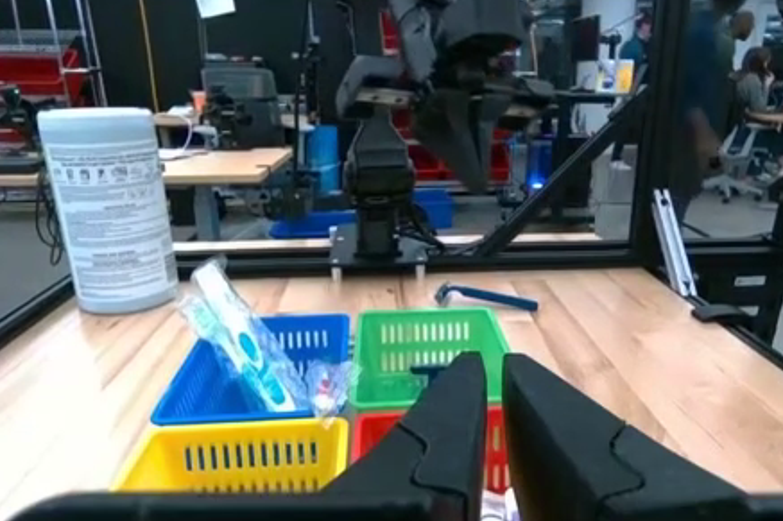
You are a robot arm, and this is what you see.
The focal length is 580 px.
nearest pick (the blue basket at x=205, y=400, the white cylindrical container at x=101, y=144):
blue basket
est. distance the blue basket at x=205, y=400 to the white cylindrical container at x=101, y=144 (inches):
13
